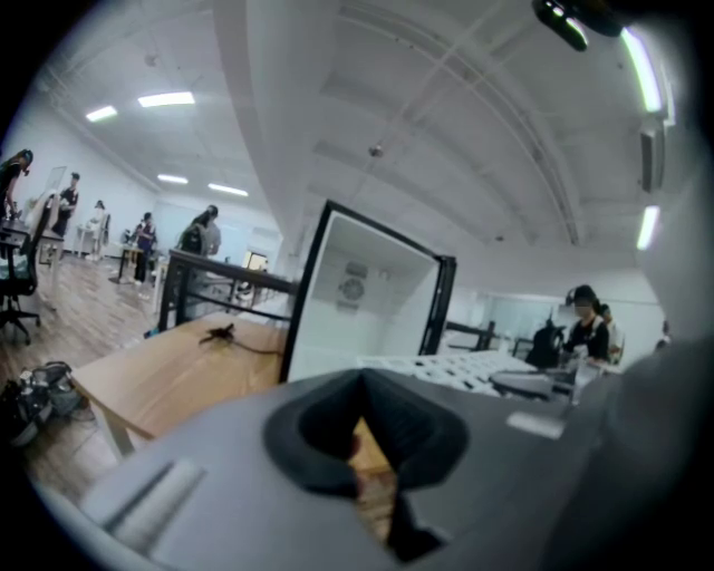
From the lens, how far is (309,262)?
0.32m

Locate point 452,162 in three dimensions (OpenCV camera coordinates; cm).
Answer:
(148.9, -199.9, 211.2)

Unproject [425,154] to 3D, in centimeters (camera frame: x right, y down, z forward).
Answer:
(104.1, -208.2, 212.5)

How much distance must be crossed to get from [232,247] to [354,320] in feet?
14.37

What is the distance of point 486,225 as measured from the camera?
3280mm

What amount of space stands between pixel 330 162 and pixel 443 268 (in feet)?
10.42

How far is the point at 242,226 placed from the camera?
3.55 metres

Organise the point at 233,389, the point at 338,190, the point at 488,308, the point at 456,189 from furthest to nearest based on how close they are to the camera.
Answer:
the point at 488,308 > the point at 338,190 > the point at 456,189 > the point at 233,389

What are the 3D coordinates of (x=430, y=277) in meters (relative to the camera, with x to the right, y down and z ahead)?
(0.233, -0.032, 0.526)

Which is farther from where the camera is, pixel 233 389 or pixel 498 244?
pixel 498 244

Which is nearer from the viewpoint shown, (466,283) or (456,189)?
(456,189)

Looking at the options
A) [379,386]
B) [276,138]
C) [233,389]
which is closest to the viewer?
[379,386]

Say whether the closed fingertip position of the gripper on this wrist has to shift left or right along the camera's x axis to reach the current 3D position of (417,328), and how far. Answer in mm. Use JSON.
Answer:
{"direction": "right", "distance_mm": 184}

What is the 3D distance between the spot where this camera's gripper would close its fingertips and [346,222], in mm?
312

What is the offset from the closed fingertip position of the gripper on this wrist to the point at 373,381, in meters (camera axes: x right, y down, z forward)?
(0.000, 0.004, -0.017)

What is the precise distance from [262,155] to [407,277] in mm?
2124

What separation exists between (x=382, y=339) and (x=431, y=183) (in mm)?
3206

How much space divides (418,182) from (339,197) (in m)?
1.81

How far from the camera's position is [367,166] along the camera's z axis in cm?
260.1

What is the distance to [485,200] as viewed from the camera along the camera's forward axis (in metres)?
2.61

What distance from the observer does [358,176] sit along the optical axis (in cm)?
289.6

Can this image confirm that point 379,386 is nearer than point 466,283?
Yes

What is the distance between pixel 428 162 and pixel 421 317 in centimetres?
291.0

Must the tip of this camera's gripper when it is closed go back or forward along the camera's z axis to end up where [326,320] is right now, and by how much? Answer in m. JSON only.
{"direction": "forward", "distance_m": 0.421}

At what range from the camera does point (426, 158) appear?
2198 millimetres

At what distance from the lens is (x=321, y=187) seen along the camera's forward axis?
10.985 ft

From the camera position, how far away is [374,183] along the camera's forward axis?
297.6 centimetres
